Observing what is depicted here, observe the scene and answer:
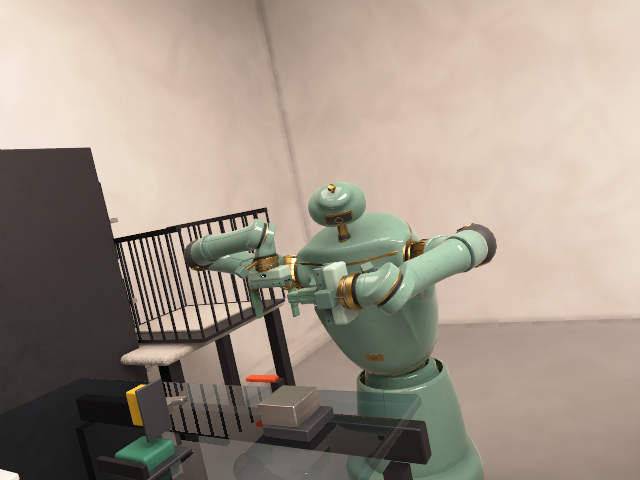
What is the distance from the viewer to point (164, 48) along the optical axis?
10.300ft

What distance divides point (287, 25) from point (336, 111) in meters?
0.835

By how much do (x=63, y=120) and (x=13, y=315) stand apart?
1249 mm

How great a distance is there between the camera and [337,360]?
11.348ft

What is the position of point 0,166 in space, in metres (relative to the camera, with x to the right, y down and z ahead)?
(-1.095, -0.252, 1.668)

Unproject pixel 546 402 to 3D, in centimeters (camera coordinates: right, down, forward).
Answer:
(107.7, 77.3, 231.3)

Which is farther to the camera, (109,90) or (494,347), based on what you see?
(494,347)

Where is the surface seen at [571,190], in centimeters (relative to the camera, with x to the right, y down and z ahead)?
(164.0, -32.3, 317.3)

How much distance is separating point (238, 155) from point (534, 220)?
215.4 cm

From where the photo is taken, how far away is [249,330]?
3.500 m

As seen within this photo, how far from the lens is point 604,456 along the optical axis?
1.839 metres

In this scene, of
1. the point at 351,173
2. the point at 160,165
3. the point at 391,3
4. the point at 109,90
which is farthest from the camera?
the point at 351,173

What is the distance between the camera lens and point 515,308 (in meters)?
3.490

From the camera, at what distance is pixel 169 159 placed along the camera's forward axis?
120.56 inches

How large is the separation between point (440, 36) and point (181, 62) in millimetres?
1793

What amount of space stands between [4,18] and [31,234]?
1.275 meters

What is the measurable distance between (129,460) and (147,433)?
0.193 feet

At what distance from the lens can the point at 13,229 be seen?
167.9 cm

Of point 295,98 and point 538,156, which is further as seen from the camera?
point 295,98

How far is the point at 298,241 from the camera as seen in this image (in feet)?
13.655

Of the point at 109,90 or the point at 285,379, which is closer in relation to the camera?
the point at 285,379

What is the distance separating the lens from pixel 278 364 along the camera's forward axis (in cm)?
248.2

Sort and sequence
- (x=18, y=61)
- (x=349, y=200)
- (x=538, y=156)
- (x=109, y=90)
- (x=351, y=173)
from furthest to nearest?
(x=351, y=173), (x=538, y=156), (x=109, y=90), (x=18, y=61), (x=349, y=200)
